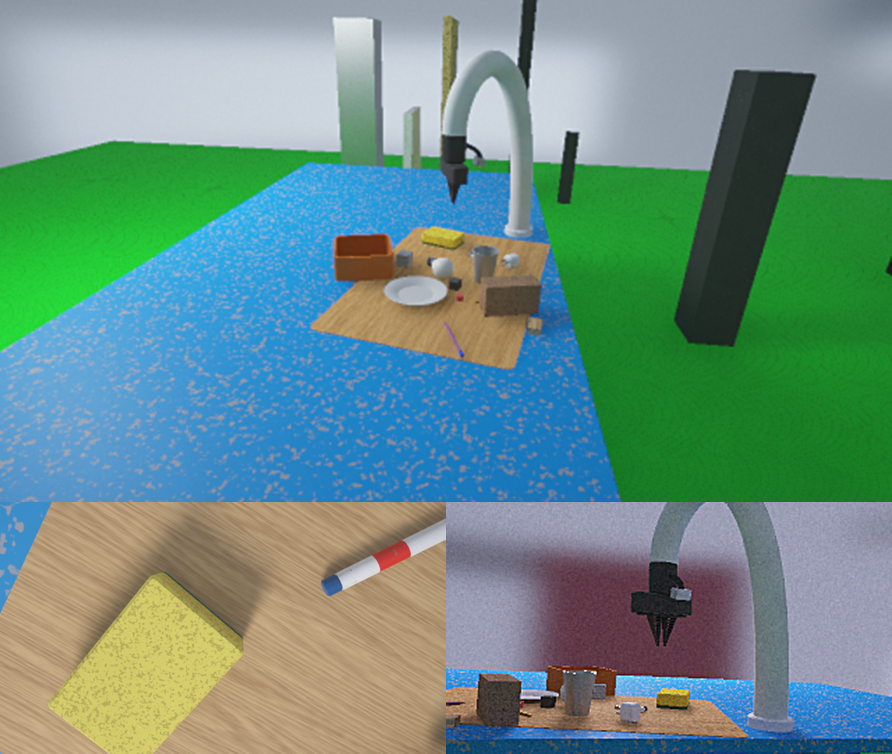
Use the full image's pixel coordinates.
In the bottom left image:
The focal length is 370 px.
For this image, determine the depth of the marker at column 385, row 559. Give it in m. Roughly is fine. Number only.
0.23
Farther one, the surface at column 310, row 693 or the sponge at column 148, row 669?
surface at column 310, row 693
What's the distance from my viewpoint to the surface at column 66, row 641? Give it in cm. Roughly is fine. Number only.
26
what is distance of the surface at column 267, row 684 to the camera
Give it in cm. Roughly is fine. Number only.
26
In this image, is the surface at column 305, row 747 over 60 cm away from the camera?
no
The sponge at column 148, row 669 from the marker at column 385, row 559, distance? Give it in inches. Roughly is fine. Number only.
6
